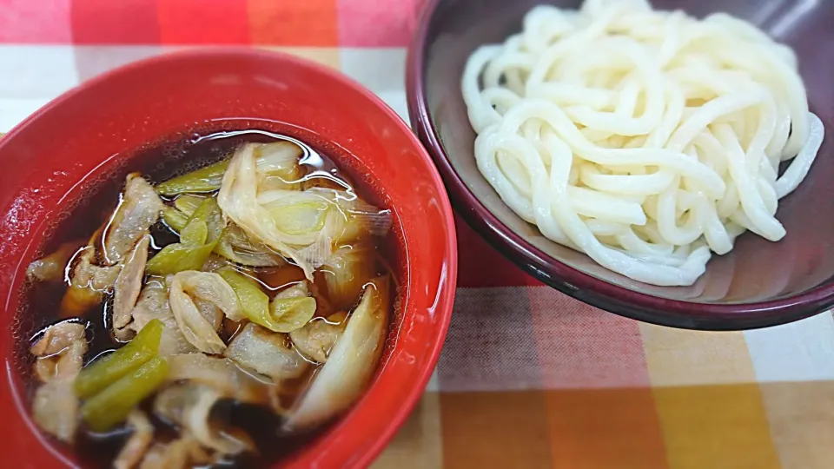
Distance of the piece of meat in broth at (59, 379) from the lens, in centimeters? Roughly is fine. 24
